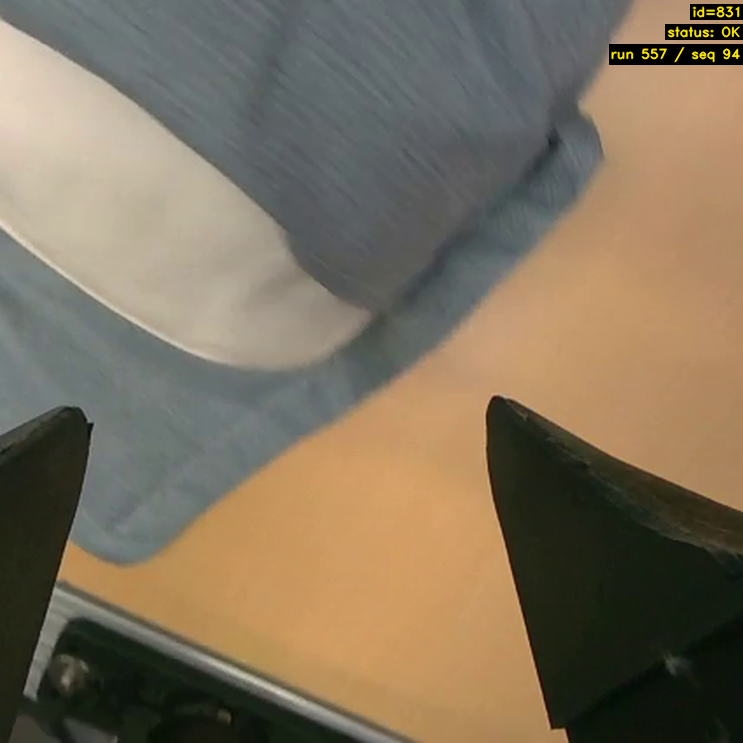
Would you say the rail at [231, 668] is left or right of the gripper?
left
